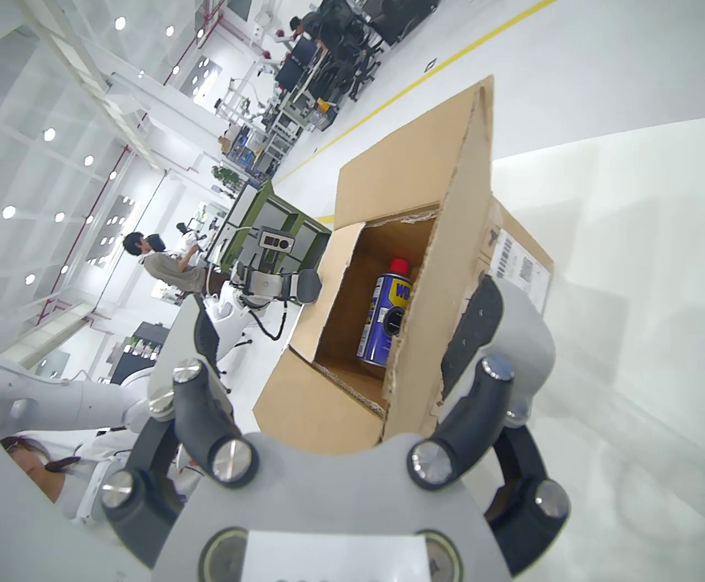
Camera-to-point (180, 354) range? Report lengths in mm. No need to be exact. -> 87 millimeters
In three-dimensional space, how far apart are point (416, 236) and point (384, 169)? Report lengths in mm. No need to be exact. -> 107 millimeters
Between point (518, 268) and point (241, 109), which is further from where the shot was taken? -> Point (241, 109)
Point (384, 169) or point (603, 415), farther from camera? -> Point (384, 169)
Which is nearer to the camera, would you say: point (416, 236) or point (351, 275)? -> Point (416, 236)
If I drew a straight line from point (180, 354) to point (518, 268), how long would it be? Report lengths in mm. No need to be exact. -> 304 millimeters
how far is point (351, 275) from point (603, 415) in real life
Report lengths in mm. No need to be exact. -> 378 millimeters
